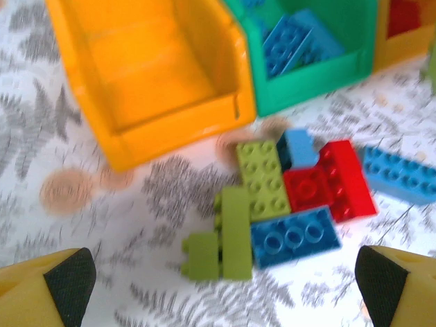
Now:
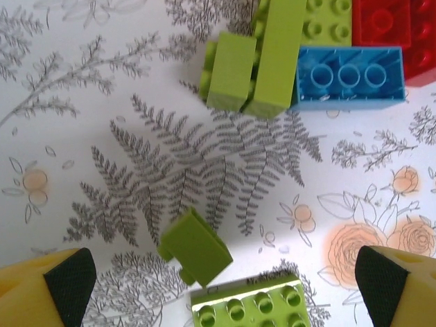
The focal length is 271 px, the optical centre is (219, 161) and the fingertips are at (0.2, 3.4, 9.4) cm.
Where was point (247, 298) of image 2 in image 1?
out of view
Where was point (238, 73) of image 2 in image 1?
[207, 262]
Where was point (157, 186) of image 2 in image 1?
out of view
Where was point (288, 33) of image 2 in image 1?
[239, 220]
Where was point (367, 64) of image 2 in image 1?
[305, 224]
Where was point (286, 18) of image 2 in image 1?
[235, 210]
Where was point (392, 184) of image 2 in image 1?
[361, 312]
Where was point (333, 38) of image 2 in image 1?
[275, 210]
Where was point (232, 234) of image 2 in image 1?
out of view
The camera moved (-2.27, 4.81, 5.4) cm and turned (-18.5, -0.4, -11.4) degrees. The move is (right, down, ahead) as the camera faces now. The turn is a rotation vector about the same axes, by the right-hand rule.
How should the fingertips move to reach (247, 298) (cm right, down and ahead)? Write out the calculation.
Same point in image 1: out of view, so can't triangulate
Depth ~ 15.1 cm
Right of the camera = (x - centre x) * depth / focal length = (247 - 219) * 15.1 / 271 = 1.6 cm
Down from the camera = (y - centre y) * depth / focal length = (298 - 161) * 15.1 / 271 = 7.6 cm
From the fingertips = (right, down, depth) - fingertips = (1.6, 7.6, 15.1) - (0.2, 3.4, 9.4) = (1.4, 4.2, 5.7) cm
Would closing now pinch that exact spot? no
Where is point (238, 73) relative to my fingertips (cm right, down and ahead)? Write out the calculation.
Same point in image 1: (207, 262)
Lens distortion: small
With the camera's turn undone = (207, 262) rotated by (18.5, 0.4, 11.4) degrees = (199, 167)
Shift in y = 167 - 73 = 94 px
Pixels from centre = 167 - 161 = 6 px
Depth = (focal length * move down - pixels from centre * move ahead) / shift = (271 * 4.81 - 6 * 5.4) / 94 = (1303.51 - 32.4) / 94 = 1271.11 / 94 = 13.5 cm
Right of the camera = (x - centre x) * depth / focal length = (238 - 219) * 13.5 / 271 = 0.9 cm
Down from the camera = (y - centre y) * depth / focal length = (73 - 161) * 13.5 / 271 = -4.4 cm
From the fingertips = (right, down, depth) - fingertips = (0.9, -4.4, 13.5) - (0.2, 3.4, 9.4) = (0.7, -7.8, 4.1) cm
Would closing now pinch that exact spot? no
